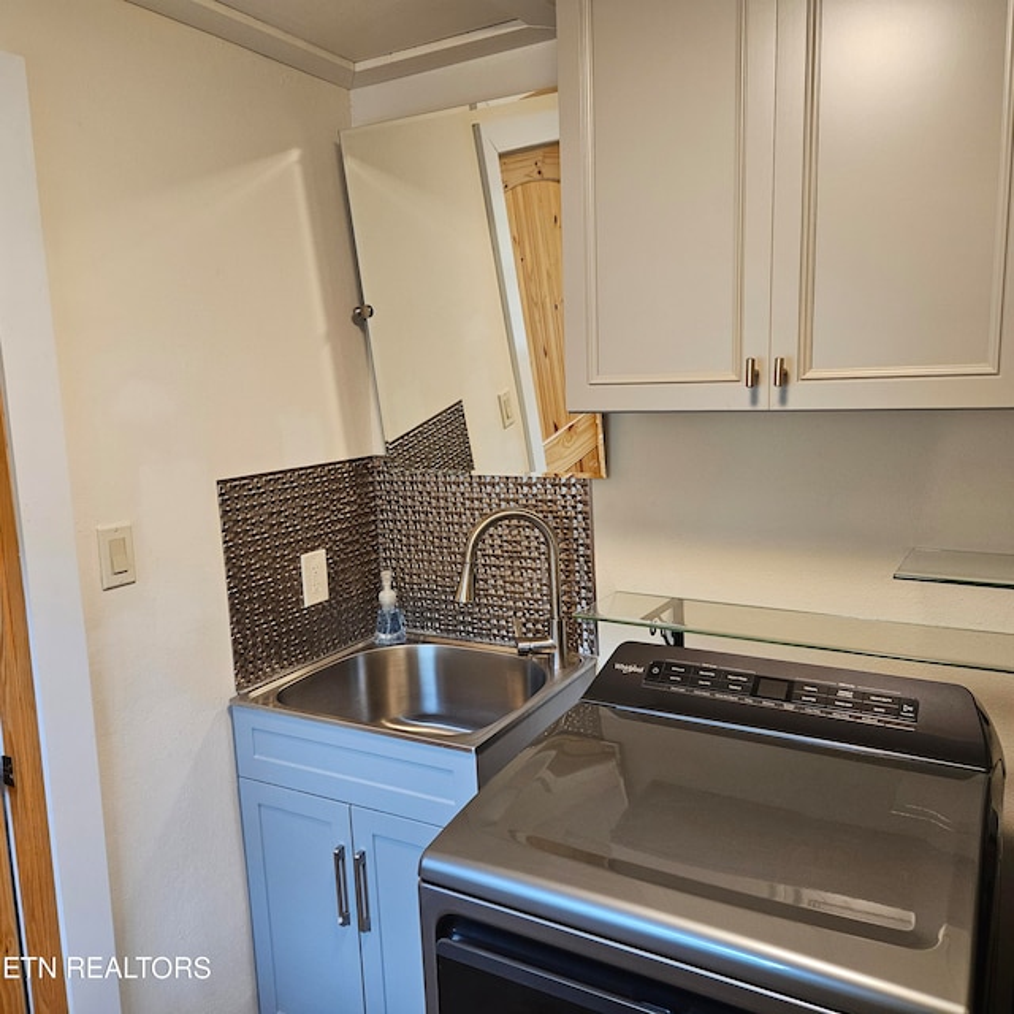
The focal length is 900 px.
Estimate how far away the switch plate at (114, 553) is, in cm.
165.0
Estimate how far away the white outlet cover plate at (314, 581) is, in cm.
209.8
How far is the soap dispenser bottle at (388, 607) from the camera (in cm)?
224.2
